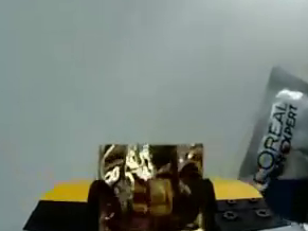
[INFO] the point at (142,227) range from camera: 11.8cm.
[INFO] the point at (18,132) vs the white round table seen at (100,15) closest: The point at (18,132).
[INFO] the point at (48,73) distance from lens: 16.1cm.
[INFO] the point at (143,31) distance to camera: 17.7cm.
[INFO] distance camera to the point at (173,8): 18.8cm.
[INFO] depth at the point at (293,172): 12.9cm.
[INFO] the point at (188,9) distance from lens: 18.7cm.
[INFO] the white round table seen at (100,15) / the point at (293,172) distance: 20.2cm.
